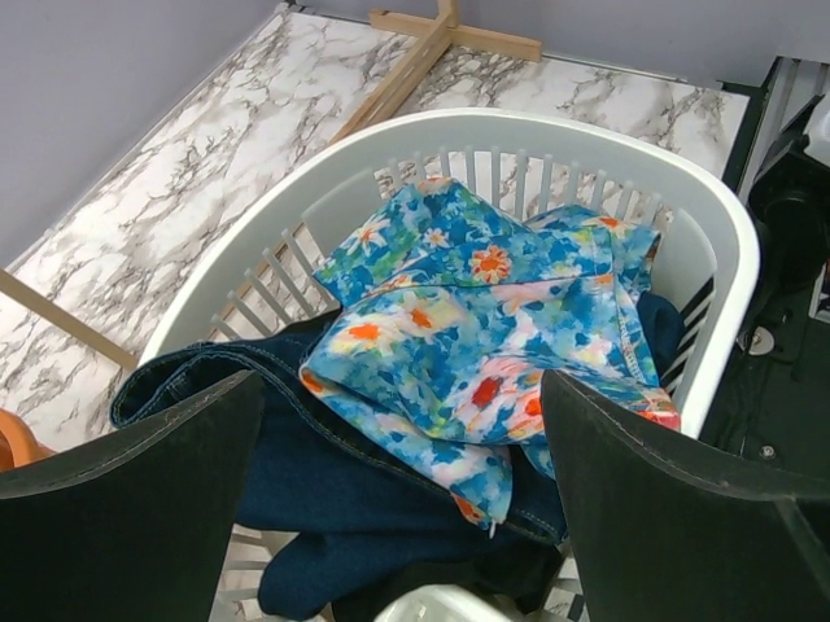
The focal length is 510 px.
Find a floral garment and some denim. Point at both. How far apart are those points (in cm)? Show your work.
Floral garment: at (468, 301), depth: about 33.4 cm
Denim: at (367, 517), depth: about 30.8 cm
Offset in the image plane: about 14.7 cm
Depth offset = 33.4 - 30.8 = 2.6 cm
Distance = sqrt(offset in the image plane^2 + depth offset^2) = sqrt(14.7^2 + 2.6^2) = 14.9 cm
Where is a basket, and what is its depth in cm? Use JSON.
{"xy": [283, 294], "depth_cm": 43.4}
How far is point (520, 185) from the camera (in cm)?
43.8
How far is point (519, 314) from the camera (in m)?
0.333
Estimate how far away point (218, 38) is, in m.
0.770
